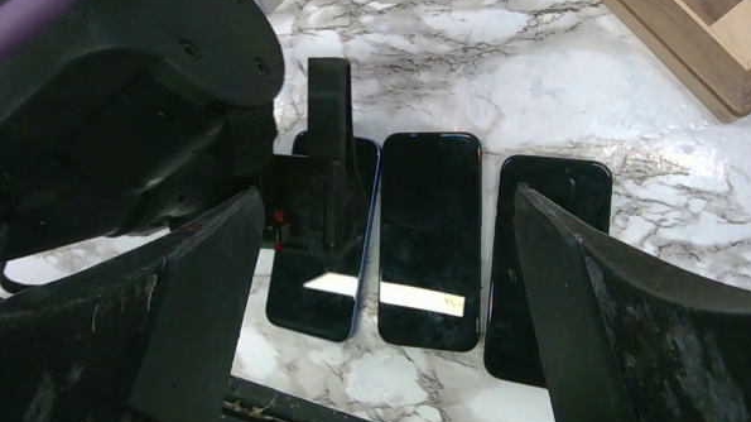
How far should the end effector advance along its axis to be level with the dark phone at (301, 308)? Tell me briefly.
Approximately 5.6 cm.
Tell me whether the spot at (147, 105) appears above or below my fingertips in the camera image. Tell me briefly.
The spot at (147, 105) appears above the fingertips in the camera image.
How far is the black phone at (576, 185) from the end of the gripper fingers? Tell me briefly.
About 20.6 cm straight-line.
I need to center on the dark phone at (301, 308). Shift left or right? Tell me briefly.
Pretty sure it's left.
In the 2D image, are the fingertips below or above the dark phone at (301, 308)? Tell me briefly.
The fingertips appear above the dark phone at (301, 308) in the 2D image.
